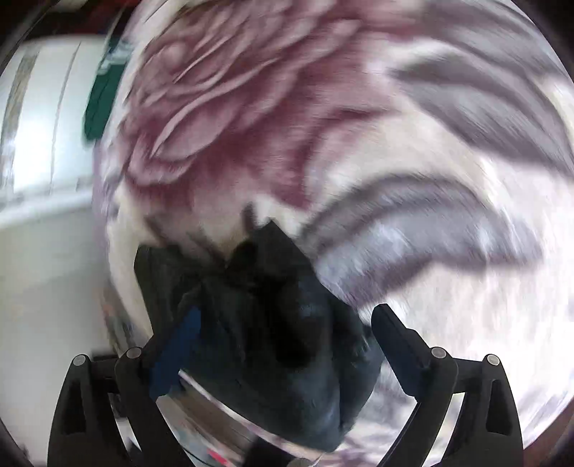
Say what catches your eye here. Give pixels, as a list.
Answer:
- bunched jacket (272, 323)
- white furniture (39, 125)

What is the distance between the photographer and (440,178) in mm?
109
